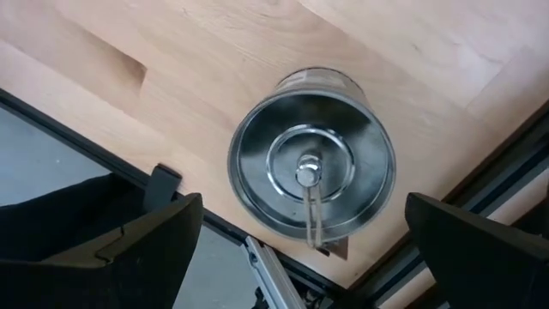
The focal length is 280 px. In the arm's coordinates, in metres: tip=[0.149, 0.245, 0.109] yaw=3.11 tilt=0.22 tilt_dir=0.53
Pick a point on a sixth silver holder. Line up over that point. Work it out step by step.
Sixth silver holder: pixel (312, 154)
Going straight down, the gripper lands at: (306, 186)
Offset right in the picture ≈ 0.002 m
Offset up in the picture ≈ 0.012 m
Picture right, in the arm's axes = (cos(yaw), sin(yaw)) = (cos(3.11), sin(3.11)) = (-1.000, 0.032)
Picture up, in the arm's axes = (-sin(yaw), cos(yaw)) = (-0.032, -1.000)
Move = offset right * picture right + offset up * picture up = 0.002 * (-1.000, 0.032) + 0.012 * (-0.032, -1.000) = (-0.002, -0.012) m
Target = tip + move = (0.149, 0.245) + (-0.002, -0.012) = (0.147, 0.233) m
Length of the move = sqrt((-0.002)^2 + (-0.012)^2) = 0.012 m
Lined up already (within 0.02 m)? 0.012 < 0.02, so yes
